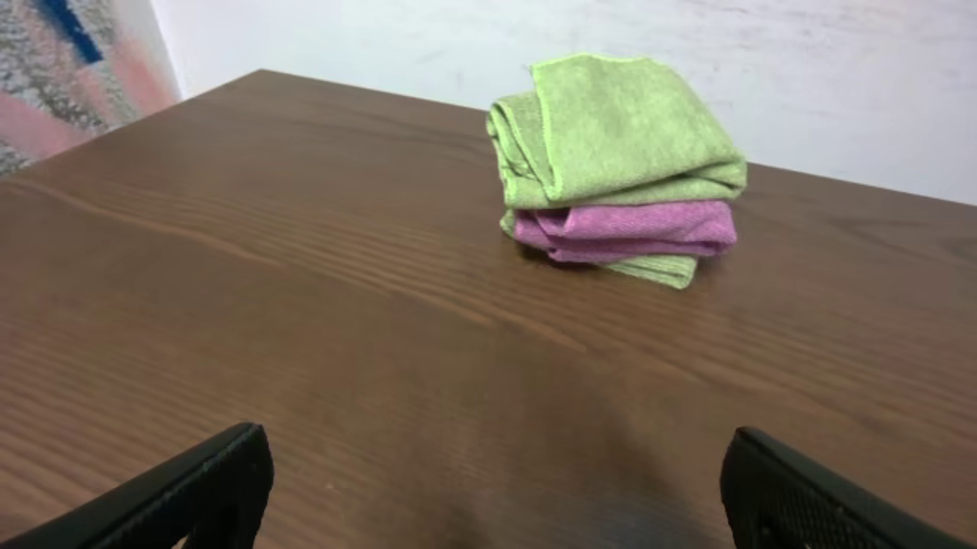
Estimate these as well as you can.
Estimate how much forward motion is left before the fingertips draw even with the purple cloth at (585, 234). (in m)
Estimated 0.229 meters.
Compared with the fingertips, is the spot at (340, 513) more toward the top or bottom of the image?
The spot at (340, 513) is closer to the bottom edge than the fingertips.
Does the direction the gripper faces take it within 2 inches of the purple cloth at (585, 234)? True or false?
False
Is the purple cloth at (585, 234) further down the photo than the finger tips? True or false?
False.
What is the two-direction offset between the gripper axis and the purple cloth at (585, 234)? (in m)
Go 0.061 meters to the right and 0.045 meters down.
